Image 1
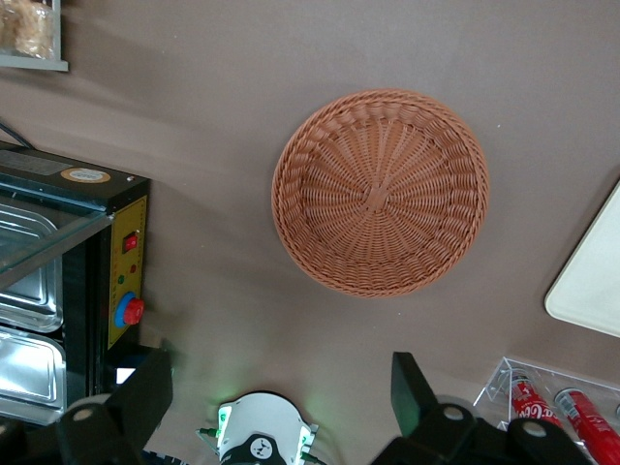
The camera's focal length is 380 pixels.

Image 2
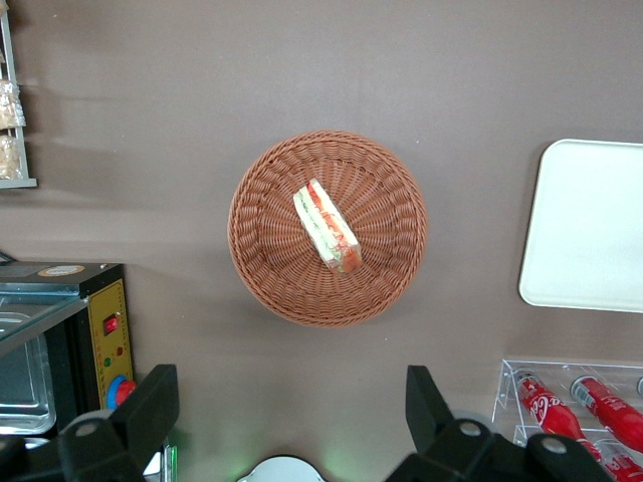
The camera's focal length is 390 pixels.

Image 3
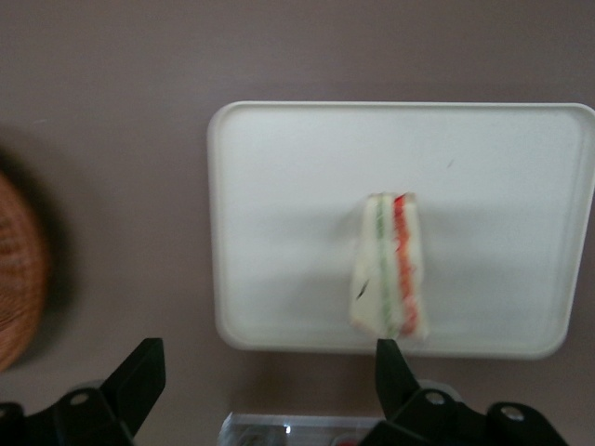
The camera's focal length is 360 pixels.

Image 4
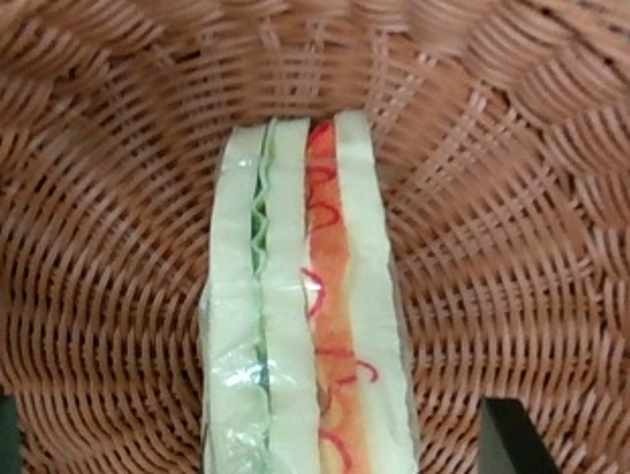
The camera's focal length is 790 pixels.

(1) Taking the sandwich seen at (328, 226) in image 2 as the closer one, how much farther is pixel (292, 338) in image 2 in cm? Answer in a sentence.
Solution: Taking the sandwich seen at (328, 226) in image 2 as the reference, pixel (292, 338) in image 2 is farther away by 14.2 cm.
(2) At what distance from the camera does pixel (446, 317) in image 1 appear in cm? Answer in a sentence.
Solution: From where the picture was taken, pixel (446, 317) in image 1 is about 63.5 cm away.
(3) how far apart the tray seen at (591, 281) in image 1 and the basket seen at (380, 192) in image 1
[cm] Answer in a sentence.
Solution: Between the tray seen at (591, 281) in image 1 and the basket seen at (380, 192) in image 1, the distance is 36.8 cm.
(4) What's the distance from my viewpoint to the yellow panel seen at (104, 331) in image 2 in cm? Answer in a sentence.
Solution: Relative to the camera, the yellow panel seen at (104, 331) in image 2 sits at a depth of 59.3 cm.
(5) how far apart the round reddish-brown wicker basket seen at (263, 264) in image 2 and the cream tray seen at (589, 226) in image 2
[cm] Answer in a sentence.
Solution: The cream tray seen at (589, 226) in image 2 lies at a distance from the round reddish-brown wicker basket seen at (263, 264) in image 2 of about 51.9 cm.
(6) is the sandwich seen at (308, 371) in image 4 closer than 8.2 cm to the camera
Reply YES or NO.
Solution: NO
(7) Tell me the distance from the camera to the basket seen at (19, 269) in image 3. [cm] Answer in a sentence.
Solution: Seen from the camera, the basket seen at (19, 269) in image 3 lies at a depth of 36.0 cm.
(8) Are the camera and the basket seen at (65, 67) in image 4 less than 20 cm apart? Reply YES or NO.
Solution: NO
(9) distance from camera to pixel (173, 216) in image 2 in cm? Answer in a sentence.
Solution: Looking through the camera, pixel (173, 216) in image 2 is about 63.0 cm away.
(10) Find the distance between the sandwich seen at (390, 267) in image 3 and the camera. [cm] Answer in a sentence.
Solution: The camera sees the sandwich seen at (390, 267) in image 3 at a depth of 37.9 cm.
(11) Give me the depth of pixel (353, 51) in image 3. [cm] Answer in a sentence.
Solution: From where the picture was taken, pixel (353, 51) in image 3 is about 33.8 cm away.
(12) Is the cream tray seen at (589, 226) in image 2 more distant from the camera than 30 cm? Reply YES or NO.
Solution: YES
